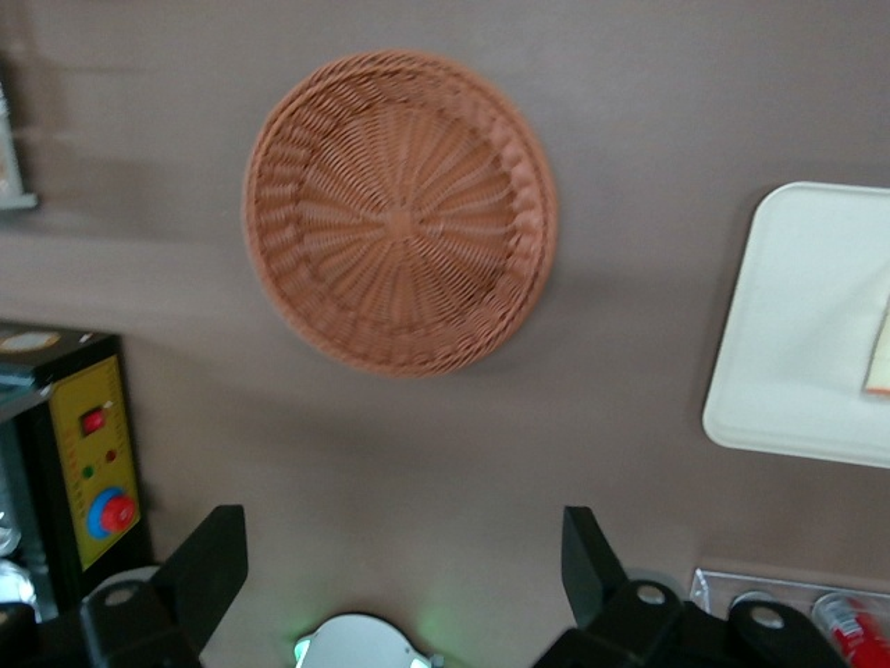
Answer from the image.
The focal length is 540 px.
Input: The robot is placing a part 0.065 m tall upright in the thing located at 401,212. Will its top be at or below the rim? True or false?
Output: False.
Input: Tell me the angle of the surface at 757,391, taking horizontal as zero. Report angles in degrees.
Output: 0°.
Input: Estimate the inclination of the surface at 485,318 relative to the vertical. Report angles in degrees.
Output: 41°.
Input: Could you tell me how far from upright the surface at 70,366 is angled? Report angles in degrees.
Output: 1°.
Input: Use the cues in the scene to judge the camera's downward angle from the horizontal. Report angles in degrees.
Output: 70°.
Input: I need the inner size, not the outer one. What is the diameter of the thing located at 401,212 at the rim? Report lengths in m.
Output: 0.277 m.
